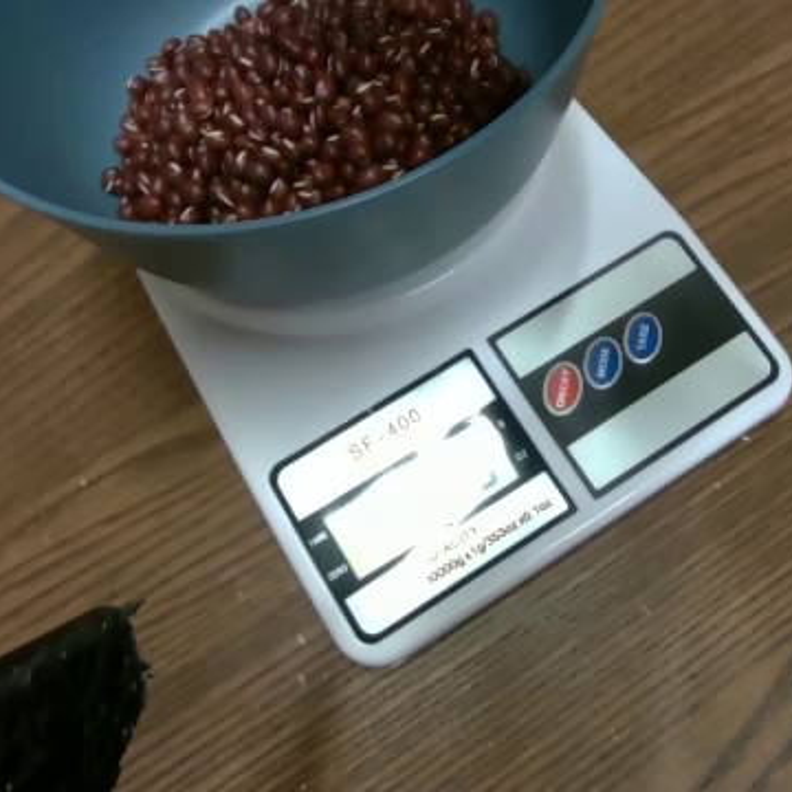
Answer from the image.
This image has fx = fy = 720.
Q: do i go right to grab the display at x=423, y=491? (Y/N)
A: N
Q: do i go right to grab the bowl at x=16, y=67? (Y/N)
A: N
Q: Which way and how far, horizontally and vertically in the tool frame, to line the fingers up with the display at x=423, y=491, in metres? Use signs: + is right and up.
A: [-0.018, -0.038]
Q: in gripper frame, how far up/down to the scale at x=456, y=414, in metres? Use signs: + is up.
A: -0.022
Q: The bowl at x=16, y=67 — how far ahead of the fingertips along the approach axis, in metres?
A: 0.136
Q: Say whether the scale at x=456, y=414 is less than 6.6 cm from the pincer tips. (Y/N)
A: N
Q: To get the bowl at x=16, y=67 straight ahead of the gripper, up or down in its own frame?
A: up
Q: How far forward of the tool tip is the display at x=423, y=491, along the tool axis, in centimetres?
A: 9.6
